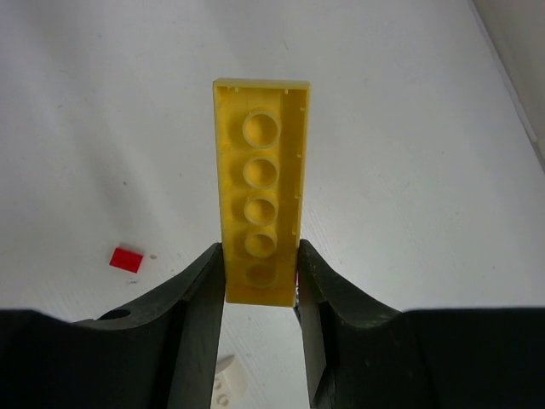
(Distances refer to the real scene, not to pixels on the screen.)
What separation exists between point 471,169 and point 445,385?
0.455 m

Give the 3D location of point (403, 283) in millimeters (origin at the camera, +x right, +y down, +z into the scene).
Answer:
(144, 85, 375)

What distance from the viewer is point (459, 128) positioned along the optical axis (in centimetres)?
41.6

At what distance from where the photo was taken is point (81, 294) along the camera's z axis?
0.930 feet

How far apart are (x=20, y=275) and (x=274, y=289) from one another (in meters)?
0.243

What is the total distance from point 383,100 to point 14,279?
40.0 centimetres

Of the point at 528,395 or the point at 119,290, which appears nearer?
the point at 528,395

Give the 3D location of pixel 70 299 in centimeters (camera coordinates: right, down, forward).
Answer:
(-17.2, 7.8, 28.1)

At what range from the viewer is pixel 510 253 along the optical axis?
42.6 centimetres

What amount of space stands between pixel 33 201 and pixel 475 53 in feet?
1.733

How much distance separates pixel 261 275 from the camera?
14.4cm

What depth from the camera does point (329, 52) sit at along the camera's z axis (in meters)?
0.371

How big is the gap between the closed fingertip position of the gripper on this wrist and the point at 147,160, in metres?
0.202

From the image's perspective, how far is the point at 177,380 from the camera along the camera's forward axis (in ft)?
0.236

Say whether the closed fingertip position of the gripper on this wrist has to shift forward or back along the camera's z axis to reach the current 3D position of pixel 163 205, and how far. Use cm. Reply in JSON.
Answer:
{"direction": "forward", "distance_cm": 15.9}

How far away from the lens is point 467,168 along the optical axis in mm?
415

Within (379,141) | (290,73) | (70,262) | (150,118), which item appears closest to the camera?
(70,262)

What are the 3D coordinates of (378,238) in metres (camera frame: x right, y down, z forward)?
(0.115, 0.034, 0.370)

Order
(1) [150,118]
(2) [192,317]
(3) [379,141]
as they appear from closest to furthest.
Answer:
(2) [192,317] → (1) [150,118] → (3) [379,141]

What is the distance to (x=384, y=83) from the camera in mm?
389

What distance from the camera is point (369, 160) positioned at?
375 millimetres

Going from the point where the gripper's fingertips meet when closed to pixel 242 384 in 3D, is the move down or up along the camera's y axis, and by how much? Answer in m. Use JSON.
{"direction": "down", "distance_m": 0.146}

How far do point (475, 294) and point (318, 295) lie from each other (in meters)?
0.402

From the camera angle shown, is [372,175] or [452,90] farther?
[452,90]

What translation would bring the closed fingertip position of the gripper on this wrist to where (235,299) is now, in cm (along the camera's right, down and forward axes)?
(-1.2, 2.2, 0.2)

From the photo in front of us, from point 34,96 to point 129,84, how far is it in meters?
0.078

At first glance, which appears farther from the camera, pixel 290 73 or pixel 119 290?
pixel 290 73
